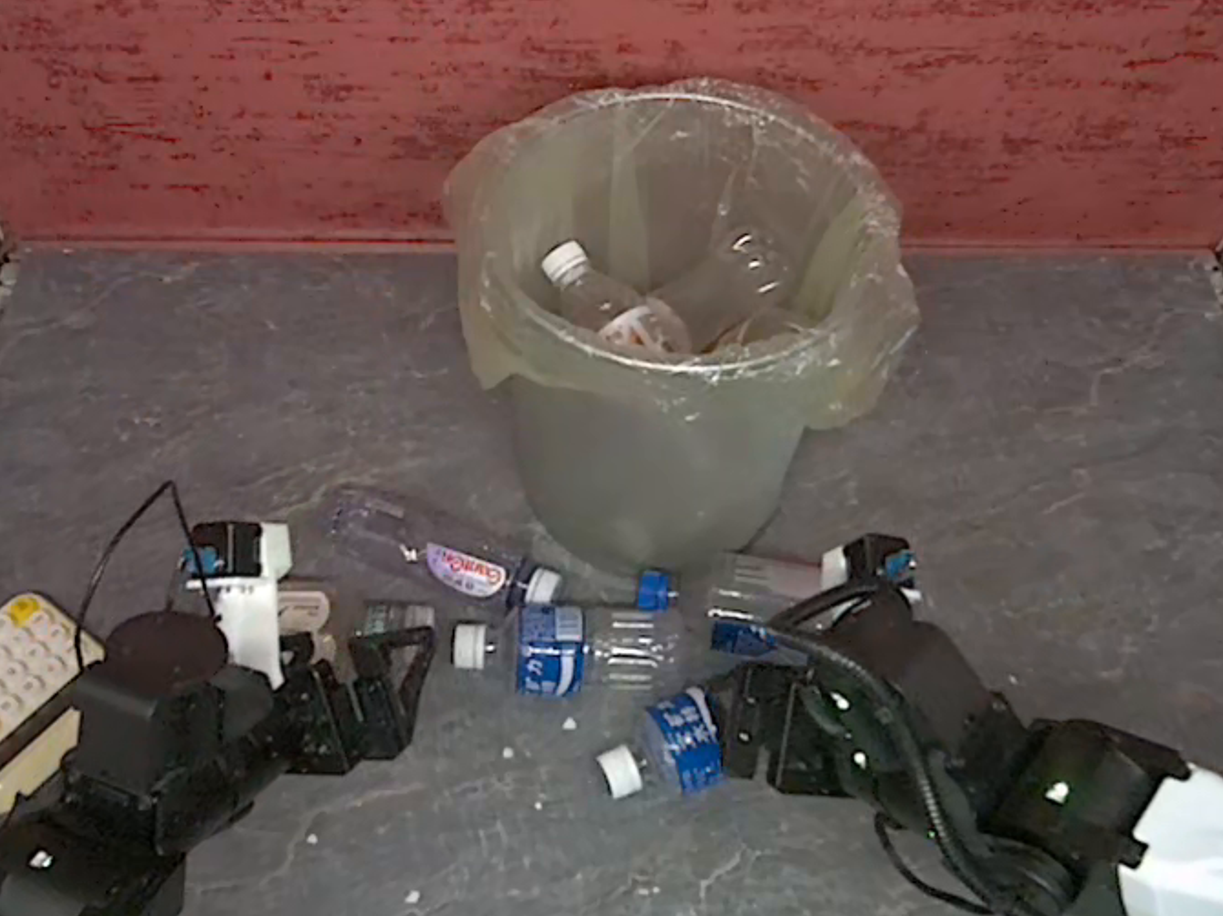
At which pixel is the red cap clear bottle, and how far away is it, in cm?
(742, 285), 96.5 cm
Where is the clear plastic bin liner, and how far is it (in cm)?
(672, 223), 101.4 cm
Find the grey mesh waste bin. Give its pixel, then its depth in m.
(670, 291), 1.030 m
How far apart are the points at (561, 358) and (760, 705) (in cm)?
23.2
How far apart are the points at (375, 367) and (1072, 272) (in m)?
0.651
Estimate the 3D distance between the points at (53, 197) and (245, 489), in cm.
37.9
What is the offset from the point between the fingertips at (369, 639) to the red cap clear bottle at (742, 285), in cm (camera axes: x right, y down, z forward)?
25.1, -23.0, 14.6
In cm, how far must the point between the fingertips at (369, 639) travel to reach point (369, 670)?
9.6
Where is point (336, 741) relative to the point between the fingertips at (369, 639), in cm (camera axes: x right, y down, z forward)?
-0.3, 3.5, -10.4
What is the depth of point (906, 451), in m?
1.102
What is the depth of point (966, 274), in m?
1.233
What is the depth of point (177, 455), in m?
1.099
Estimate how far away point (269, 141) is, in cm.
117.8
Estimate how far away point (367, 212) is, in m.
1.253
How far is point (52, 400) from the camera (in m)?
1.135
